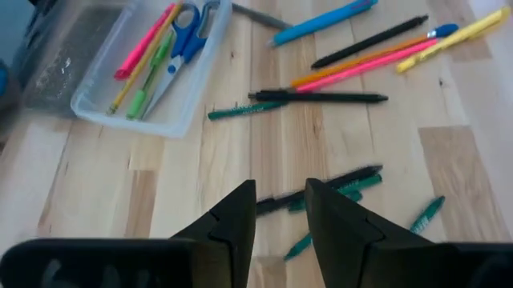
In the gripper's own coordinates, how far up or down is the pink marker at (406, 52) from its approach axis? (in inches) 2.2 in up
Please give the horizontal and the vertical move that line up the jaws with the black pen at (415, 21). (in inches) 6.6 in right and 3.5 in up
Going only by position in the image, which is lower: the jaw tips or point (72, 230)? point (72, 230)
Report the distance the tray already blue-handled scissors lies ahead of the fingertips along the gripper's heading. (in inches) 10.0 in
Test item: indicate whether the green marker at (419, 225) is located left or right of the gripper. right
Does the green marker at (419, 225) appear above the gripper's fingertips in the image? no
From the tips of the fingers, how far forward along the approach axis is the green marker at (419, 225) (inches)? 3.2 in
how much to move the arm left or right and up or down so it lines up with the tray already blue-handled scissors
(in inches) 3.8 in left and 2.6 in up
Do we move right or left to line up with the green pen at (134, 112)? left
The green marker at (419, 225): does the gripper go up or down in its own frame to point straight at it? down
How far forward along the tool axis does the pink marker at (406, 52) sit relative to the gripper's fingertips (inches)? 7.9 in
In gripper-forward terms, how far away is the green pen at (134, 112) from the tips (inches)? 7.5 in
